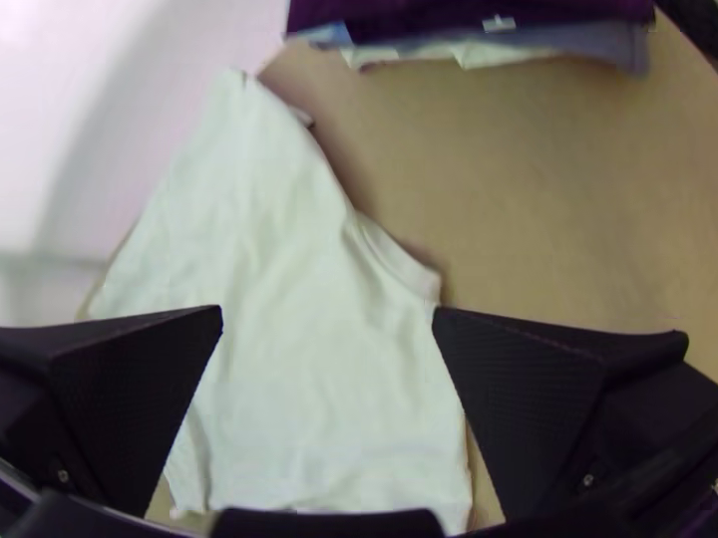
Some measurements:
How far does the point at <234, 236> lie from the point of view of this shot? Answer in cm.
Looks like 39.4 cm.
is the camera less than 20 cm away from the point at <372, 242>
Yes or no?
No
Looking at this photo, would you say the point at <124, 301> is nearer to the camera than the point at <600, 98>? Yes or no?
No
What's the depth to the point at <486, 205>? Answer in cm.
Approximately 27.2 cm.
